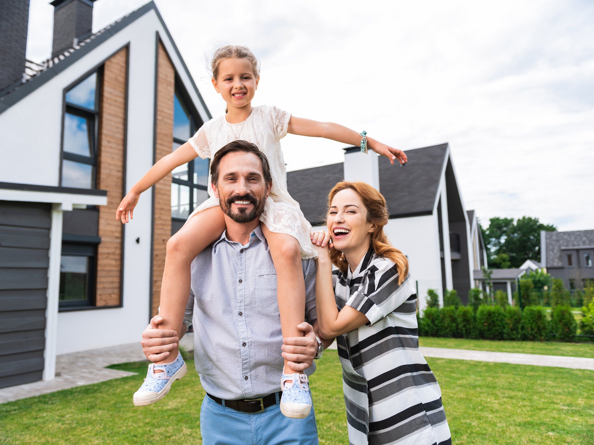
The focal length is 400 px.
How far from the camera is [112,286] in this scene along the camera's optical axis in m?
10.1

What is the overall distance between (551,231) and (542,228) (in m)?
11.9

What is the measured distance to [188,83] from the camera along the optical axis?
41.9ft

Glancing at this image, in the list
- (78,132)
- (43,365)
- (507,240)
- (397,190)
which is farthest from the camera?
(507,240)

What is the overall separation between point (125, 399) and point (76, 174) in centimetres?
636

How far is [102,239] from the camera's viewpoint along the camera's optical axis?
9965 millimetres

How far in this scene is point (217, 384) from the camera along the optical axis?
185 centimetres

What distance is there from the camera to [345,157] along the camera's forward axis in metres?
14.5

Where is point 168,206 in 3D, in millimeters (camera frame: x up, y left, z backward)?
(465, 3779, -11650)

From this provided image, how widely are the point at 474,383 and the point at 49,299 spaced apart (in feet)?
22.6

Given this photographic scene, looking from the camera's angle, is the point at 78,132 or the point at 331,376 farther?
the point at 78,132

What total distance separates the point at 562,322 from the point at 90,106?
13.6 m

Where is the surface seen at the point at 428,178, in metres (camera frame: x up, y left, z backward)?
(1.84, -5.46, -16.74)

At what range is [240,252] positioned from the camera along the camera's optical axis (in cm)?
196

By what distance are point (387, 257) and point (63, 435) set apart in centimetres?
418

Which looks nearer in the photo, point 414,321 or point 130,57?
point 414,321

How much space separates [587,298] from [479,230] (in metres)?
16.1

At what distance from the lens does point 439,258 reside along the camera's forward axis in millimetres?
15378

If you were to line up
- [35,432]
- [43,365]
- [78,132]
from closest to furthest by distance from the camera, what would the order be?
[35,432]
[43,365]
[78,132]

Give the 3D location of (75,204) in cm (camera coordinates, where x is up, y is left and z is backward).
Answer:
(31, 372, -662)

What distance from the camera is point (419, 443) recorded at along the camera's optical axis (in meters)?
1.85

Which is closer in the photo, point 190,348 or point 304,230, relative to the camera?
point 304,230

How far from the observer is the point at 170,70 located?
1233cm
